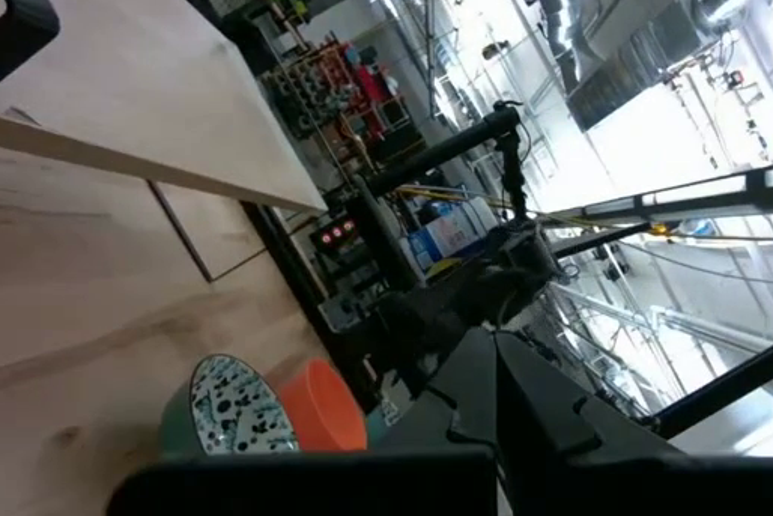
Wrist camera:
What's the left-right separation from the fingertips to the speckled bowl at column 224, row 415, in meters? Positive means right.
-0.189

distance left right from fingers to the orange bowl at column 310, row 396, in meters? Count right as positive.
-0.159

In the approach direction, what's the distance between the fingertips and the orange bowl at column 310, row 396, in meters?
0.328

How far ahead of the fingertips, in the direction they point, is the speckled bowl at column 224, row 415, in meters?
0.218

